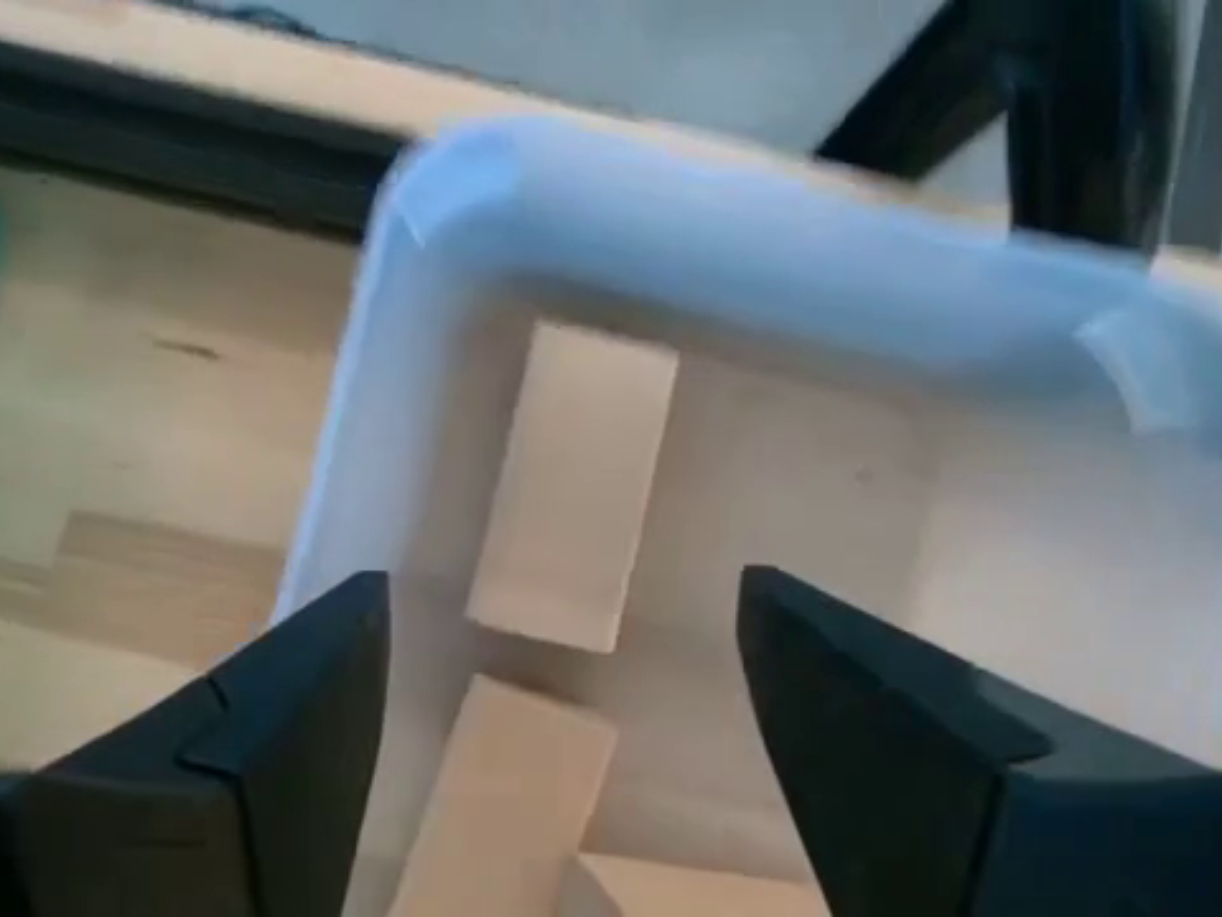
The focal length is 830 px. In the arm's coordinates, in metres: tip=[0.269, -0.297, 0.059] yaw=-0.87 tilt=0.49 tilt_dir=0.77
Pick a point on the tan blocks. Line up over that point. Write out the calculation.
Tan blocks: pixel (571, 485)
Where the gripper would land: (560, 590)
Error right in the picture ≈ 0.003 m
Error up in the picture ≈ 0.020 m
Picture right, in the arm's axes = (cos(yaw), sin(yaw)) = (cos(-0.87), sin(-0.87)) = (0.645, -0.764)
Picture up, in the arm's axes = (-sin(yaw), cos(yaw)) = (0.764, 0.645)
Move = error right × picture right + error up × picture up = 0.003 × (0.645, -0.764) + 0.020 × (0.764, 0.645) = (0.017, 0.011) m
Goal = tip + move = (0.269, -0.297) + (0.017, 0.011) = (0.286, -0.286) m
Length of the move = √(0.017² + 0.011²) = 0.02025 m
Already lined up (within 0.02 m)? 0.02025 ≥ 0.02, so no
